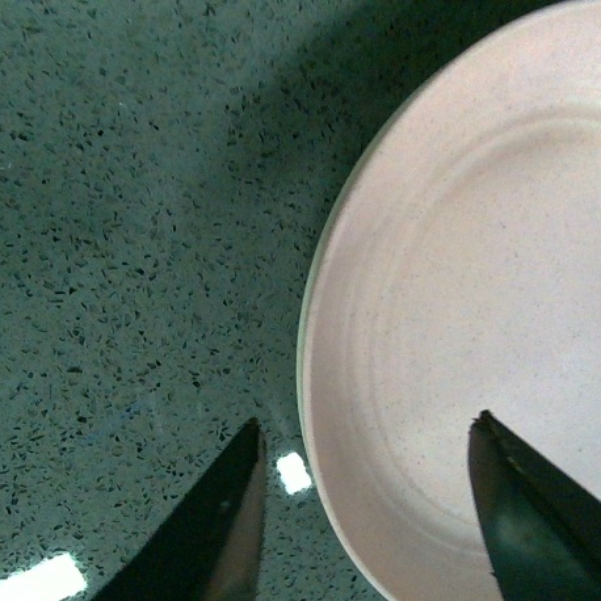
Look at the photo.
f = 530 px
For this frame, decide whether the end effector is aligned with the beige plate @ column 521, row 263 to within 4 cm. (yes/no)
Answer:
No.
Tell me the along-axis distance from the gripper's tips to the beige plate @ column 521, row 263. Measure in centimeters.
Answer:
9.9
